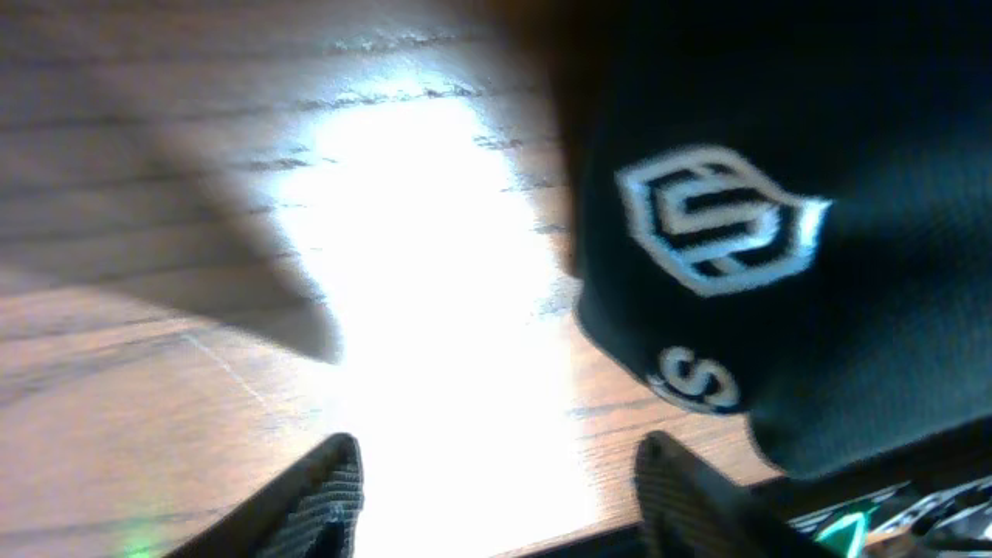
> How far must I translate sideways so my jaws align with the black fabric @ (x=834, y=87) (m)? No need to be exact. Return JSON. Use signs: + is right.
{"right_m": 0.04}
